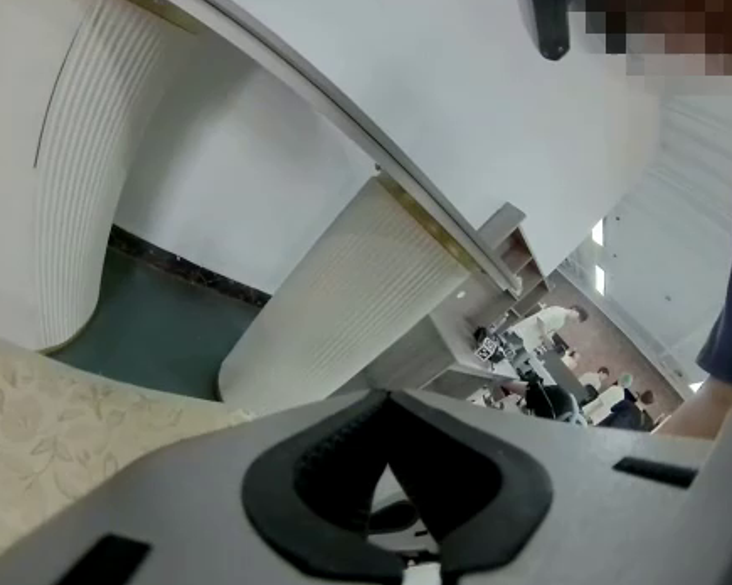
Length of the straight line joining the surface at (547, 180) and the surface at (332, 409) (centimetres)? It's about 134.9 centimeters.
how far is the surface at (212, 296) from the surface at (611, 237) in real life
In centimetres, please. 406.7 centimeters or so.
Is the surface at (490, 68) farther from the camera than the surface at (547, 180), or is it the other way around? The surface at (547, 180) is more distant.
